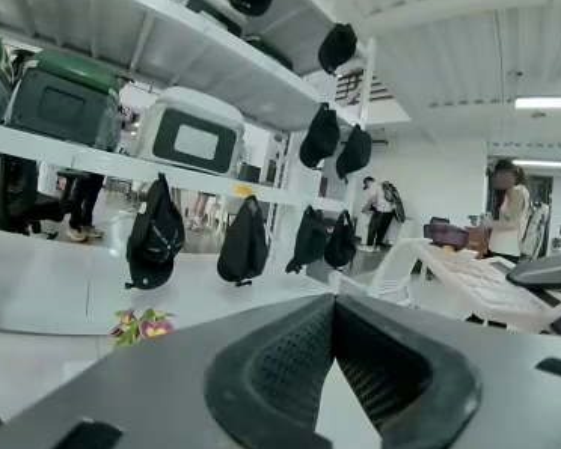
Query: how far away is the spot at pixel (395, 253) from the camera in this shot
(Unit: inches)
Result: 47.3 inches, roughly.
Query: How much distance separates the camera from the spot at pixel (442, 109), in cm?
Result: It's roughly 272.5 centimeters from the lens.
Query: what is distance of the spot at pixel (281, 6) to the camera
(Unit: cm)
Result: I'd estimate 75.1 centimeters.
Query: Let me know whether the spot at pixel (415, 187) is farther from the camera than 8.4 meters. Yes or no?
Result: no
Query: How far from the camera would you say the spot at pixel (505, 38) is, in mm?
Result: Estimated at 1045 millimeters.
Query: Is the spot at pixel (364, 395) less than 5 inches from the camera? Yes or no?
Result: yes
